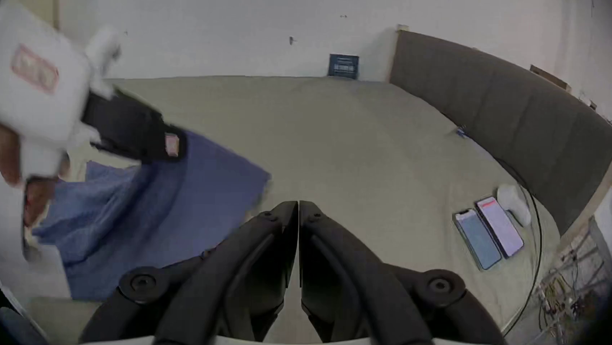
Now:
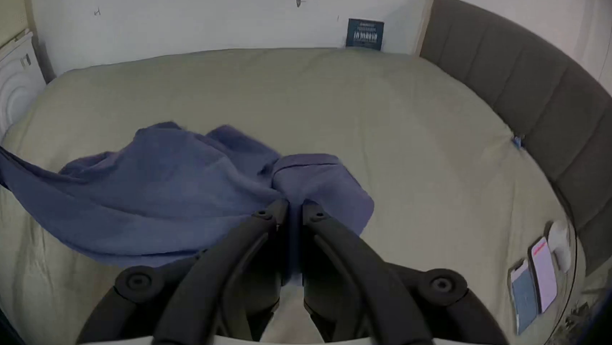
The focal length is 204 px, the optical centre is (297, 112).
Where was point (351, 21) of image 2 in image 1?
[332, 55]
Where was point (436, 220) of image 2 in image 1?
[381, 171]
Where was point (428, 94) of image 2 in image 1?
[387, 105]
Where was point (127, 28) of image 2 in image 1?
[150, 50]
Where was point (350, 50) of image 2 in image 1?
[331, 79]
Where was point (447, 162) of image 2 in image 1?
[393, 142]
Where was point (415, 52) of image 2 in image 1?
[385, 79]
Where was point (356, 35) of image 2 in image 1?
[336, 67]
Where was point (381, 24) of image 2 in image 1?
[356, 58]
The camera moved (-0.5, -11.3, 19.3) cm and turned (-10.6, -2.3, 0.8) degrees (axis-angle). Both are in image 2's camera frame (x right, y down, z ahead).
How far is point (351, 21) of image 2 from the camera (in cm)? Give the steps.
In image 1: (332, 55)
Lens distortion: too large to triangulate
Estimated depth ≈ 79.5 cm
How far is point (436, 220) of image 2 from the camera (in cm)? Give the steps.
In image 1: (381, 171)
Lens distortion: too large to triangulate
Estimated depth ≈ 23.2 cm
